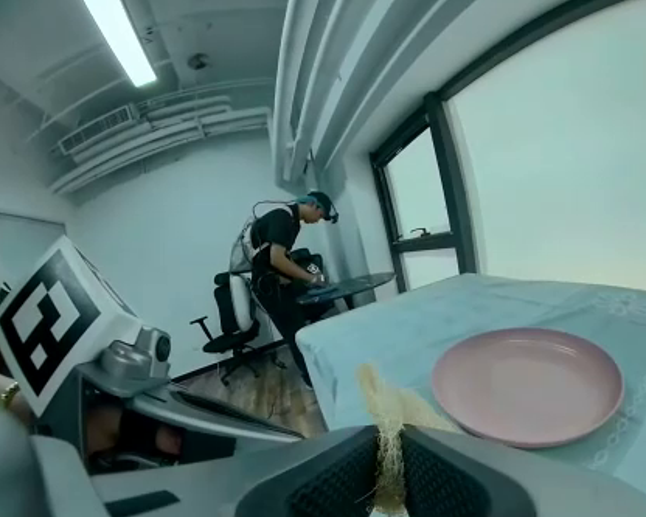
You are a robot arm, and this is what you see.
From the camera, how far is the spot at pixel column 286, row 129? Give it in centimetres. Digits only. 188.1
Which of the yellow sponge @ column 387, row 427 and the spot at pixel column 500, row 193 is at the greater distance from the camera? spot at pixel column 500, row 193
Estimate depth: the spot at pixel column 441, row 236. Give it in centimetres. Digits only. 150.1
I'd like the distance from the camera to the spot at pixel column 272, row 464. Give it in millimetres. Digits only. 57
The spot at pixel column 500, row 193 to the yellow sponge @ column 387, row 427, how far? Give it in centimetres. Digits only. 134.1
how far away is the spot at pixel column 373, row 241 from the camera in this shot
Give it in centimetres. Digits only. 219.1
